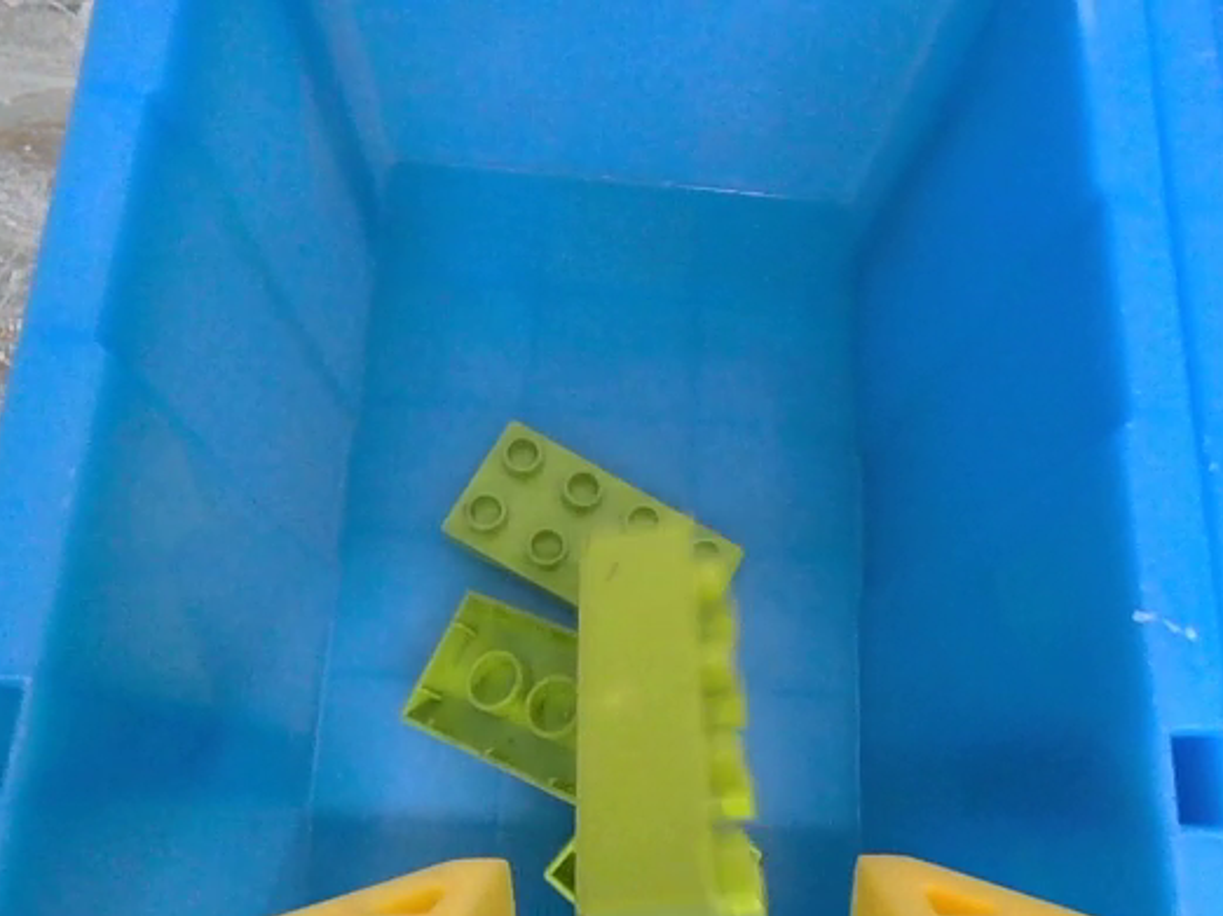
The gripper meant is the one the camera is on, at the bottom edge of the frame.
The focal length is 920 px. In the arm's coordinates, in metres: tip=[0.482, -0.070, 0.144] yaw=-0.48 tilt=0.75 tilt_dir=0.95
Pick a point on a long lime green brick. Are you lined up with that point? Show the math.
Long lime green brick: pixel (657, 727)
Where the gripper would land, going straight down: (616, 876)
Gap right in the picture: about 0.004 m
Gap up in the picture: about 0.027 m
Picture right, in the arm's axes = (cos(yaw), sin(yaw)) = (cos(-0.48), sin(-0.48)) = (0.887, -0.462)
Picture up, in the arm's axes = (-sin(yaw), cos(yaw)) = (0.462, 0.887)
Move = gap right * picture right + gap up * picture up = 0.004 * (0.887, -0.462) + 0.027 * (0.462, 0.887) = (0.016, 0.022) m
Target = tip + move = (0.482, -0.070) + (0.016, 0.022) = (0.498, -0.048) m
Distance to move = sqrt(0.016^2 + 0.022^2) = 0.027 m
Lined up (within 0.02 m)? 0.027 >= 0.02, so no
